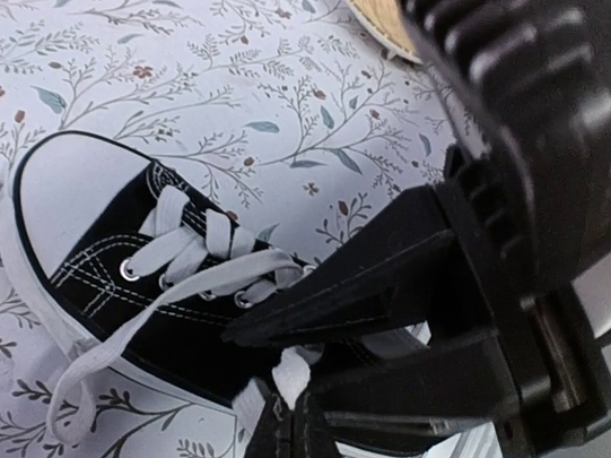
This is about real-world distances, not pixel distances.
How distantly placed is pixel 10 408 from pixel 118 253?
0.292ft

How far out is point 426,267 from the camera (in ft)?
0.362

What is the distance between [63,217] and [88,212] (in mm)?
11

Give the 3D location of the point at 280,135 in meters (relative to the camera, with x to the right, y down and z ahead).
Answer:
(-0.017, -0.066, 0.264)

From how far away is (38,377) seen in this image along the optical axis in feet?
0.437

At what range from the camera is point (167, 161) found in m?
0.213

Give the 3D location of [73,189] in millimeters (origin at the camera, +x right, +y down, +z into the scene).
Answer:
(-96, -16, 139)

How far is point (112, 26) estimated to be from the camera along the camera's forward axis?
23.8cm

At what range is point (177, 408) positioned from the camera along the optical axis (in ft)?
0.517

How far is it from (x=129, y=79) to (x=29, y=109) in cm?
7.0

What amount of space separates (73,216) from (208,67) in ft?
0.569

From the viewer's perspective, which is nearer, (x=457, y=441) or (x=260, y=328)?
(x=260, y=328)

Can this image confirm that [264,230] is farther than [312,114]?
No

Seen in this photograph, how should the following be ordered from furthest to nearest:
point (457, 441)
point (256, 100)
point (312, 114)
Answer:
1. point (312, 114)
2. point (256, 100)
3. point (457, 441)

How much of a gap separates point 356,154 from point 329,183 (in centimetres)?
4.5

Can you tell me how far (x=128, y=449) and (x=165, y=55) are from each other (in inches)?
9.88

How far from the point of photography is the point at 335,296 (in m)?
0.111

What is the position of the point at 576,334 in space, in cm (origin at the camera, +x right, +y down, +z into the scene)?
(7.2, 2.8, 8.3)

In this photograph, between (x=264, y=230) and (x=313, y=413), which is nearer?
(x=313, y=413)

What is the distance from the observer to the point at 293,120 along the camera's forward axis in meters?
0.277

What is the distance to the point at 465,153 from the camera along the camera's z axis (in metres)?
0.118

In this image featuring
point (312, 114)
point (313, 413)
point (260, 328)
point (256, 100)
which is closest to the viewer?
point (313, 413)

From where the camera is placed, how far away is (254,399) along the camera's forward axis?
0.108 metres
